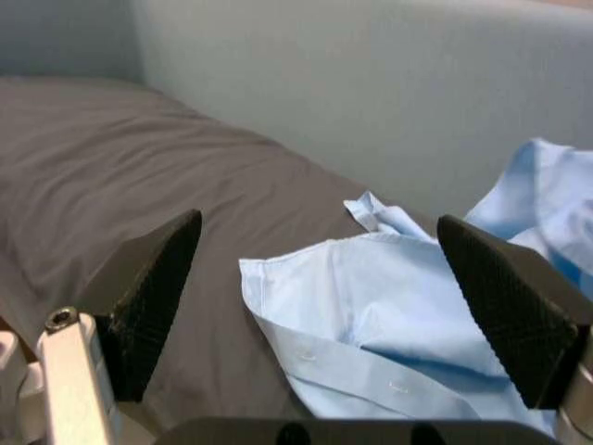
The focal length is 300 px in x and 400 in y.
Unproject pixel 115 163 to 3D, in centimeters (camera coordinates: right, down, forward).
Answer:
(-31.3, -8.0, 52.1)

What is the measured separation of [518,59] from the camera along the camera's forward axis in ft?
1.906

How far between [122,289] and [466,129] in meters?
0.718

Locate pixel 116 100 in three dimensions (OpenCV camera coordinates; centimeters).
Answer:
(-46.9, -24.4, 78.4)

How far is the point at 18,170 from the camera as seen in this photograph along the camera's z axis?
48.5cm

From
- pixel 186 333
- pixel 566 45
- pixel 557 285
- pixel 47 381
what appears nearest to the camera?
pixel 47 381

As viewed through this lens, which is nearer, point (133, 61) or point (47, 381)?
point (47, 381)

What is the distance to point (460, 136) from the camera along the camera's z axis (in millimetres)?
649

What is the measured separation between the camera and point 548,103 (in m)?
0.572

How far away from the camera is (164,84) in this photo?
1.017 metres

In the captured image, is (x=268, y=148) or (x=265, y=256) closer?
(x=265, y=256)

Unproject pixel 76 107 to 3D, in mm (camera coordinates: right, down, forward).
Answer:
(-496, -200, 677)

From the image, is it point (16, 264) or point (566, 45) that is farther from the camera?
point (566, 45)

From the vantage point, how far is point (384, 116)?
0.715 metres

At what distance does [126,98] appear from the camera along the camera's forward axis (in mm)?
816

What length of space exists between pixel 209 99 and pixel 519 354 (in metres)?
0.975

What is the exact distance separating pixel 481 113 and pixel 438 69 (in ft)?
0.368

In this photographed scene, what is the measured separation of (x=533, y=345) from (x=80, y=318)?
0.388 feet

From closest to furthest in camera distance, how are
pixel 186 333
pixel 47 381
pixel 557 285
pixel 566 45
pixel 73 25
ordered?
1. pixel 47 381
2. pixel 557 285
3. pixel 186 333
4. pixel 566 45
5. pixel 73 25

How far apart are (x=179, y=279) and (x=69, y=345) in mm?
40

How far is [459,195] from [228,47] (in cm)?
68.0

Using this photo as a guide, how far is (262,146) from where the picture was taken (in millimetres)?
746

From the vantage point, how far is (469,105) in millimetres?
632
